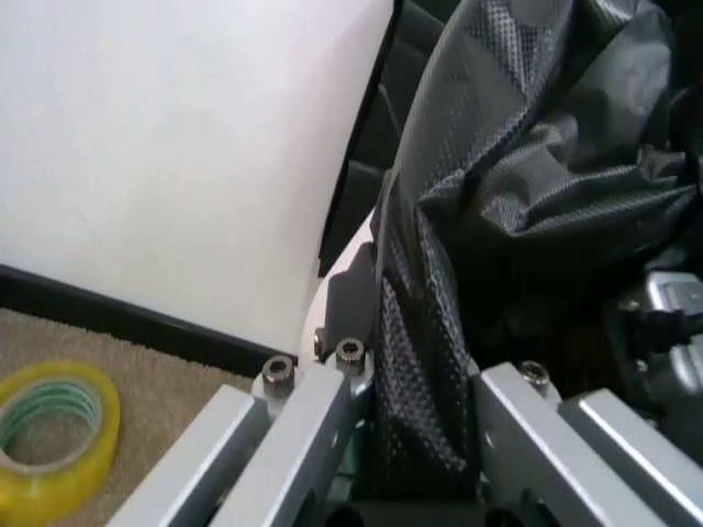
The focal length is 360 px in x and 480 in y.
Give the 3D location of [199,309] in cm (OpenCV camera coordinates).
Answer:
(-20.2, 4.2, 48.7)

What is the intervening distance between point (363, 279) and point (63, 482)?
0.386 metres

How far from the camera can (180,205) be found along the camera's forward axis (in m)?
0.419

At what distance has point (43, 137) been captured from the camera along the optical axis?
14.60 inches

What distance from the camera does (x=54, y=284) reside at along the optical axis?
44.5 cm

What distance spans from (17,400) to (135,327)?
135 mm

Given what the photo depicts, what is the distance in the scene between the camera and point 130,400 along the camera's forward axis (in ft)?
1.473

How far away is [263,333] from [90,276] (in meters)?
0.224

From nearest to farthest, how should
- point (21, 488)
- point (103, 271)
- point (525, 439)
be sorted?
point (525, 439)
point (21, 488)
point (103, 271)

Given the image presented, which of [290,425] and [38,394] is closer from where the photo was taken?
[290,425]

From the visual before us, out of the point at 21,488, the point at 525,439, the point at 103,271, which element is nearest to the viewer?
the point at 525,439

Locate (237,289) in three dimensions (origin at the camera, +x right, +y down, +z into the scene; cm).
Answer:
(-14.7, 2.2, 47.8)

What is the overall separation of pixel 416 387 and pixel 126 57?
15.42 inches

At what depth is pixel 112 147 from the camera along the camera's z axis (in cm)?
38.2

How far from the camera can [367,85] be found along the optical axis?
14.90 inches

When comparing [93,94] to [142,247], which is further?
[142,247]

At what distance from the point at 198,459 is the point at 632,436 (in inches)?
3.32

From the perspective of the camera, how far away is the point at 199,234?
438 millimetres

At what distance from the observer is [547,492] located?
0.065m

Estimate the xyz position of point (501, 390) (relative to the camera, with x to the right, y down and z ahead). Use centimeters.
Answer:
(3.4, 2.0, 7.8)

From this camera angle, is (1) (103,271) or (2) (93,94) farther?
(1) (103,271)

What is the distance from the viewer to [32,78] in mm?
346

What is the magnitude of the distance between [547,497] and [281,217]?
0.399 meters
